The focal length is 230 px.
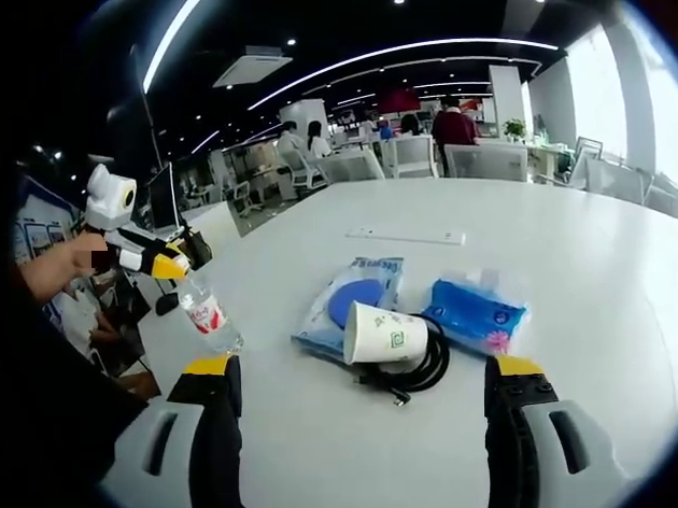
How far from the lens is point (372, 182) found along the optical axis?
3.841 feet

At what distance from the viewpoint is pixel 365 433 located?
20.0 centimetres

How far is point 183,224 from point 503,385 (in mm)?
1074

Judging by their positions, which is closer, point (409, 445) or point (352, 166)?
point (409, 445)

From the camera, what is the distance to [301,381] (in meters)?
0.28

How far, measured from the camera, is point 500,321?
233 mm

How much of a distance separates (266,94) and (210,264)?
557.1 centimetres

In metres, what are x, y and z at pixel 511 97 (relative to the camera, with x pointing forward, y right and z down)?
(2.855, 3.531, -3.366)

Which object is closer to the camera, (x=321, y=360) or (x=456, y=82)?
(x=321, y=360)

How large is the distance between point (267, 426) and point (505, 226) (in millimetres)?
681

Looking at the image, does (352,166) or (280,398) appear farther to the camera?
(352,166)

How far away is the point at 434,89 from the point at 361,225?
19.795 ft

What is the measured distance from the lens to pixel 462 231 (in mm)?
523

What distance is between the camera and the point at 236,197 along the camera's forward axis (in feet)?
15.34

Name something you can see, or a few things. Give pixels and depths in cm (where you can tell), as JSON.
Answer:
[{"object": "blue plastic packet", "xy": [352, 299]}, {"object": "black cable coil", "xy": [422, 369]}, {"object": "paper cup", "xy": [382, 334], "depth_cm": 23.1}, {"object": "red-labelled bottle", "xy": [212, 320], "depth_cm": 29.1}, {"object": "blue tissue pack", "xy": [474, 311], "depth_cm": 25.7}]

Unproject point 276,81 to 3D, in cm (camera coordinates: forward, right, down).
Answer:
(396.3, -153.3, -394.4)

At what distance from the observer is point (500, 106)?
3.15m

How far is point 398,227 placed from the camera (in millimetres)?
620
